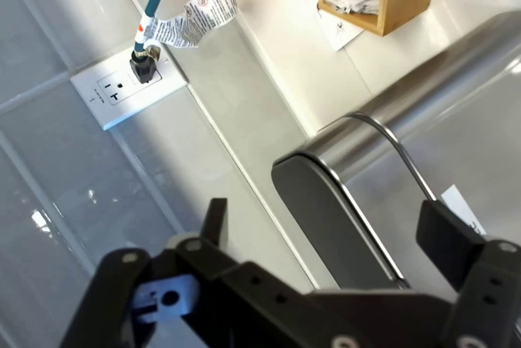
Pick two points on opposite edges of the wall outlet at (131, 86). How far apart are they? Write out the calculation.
Physical size ≈ 7.1 cm
Endpoints: (114, 55), (143, 108)
Size in pixels = √((143 − 114)² + (108 − 55)²) = 60 px
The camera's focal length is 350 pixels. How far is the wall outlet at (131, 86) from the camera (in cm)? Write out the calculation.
Depth = focal length × physical size ÷ size in pixels = 350 × 7.1 ÷ 60 = 41.4 cm
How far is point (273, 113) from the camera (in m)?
0.463
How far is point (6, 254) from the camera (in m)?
0.379
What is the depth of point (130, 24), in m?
0.428
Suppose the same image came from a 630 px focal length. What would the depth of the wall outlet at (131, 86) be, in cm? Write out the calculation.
Depth = focal length × physical size ÷ size in pixels = 630 × 7.1 ÷ 60 = 74.5 cm
